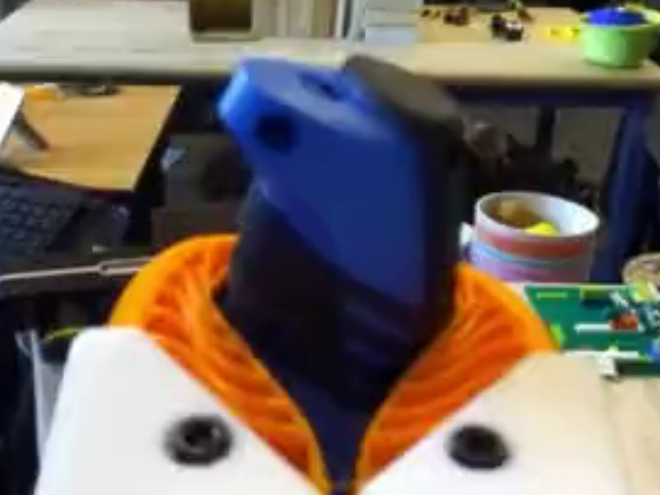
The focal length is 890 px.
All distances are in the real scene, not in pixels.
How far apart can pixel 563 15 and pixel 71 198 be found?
5.682ft

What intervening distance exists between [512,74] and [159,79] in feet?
2.292

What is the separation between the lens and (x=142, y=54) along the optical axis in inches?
68.79

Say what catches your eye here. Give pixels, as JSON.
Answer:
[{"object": "screwdriver", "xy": [344, 237]}]

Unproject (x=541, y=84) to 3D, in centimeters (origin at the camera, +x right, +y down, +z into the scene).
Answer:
(42.5, -32.9, 178.1)

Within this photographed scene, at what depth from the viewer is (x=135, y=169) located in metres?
1.249

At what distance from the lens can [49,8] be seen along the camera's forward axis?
82.19 inches

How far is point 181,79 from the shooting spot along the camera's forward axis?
1.668 metres

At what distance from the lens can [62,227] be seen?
3.142ft

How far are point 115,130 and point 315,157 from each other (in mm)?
1287

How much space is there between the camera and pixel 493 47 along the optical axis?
6.532ft

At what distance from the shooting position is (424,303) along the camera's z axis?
0.539 ft

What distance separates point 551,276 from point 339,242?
872 mm

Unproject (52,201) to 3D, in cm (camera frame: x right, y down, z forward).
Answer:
(-30.9, -5.2, 98.6)

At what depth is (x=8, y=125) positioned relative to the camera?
50.74 inches
